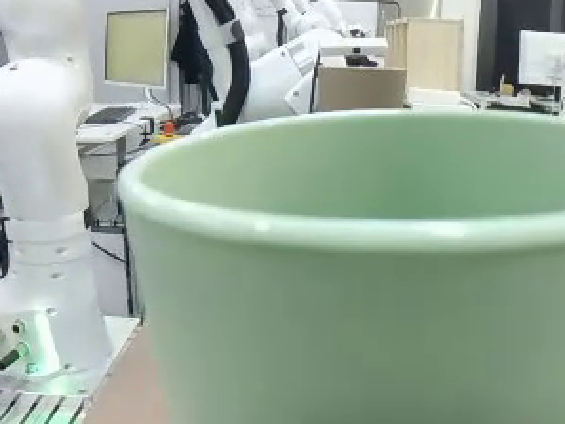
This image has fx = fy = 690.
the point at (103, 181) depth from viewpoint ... 2.56 m
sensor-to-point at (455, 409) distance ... 0.06 m
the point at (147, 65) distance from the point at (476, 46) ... 3.46 m
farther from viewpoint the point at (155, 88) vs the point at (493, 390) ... The point at (155, 88)
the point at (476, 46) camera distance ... 5.68 m
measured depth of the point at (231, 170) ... 0.11 m
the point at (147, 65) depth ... 3.24 m
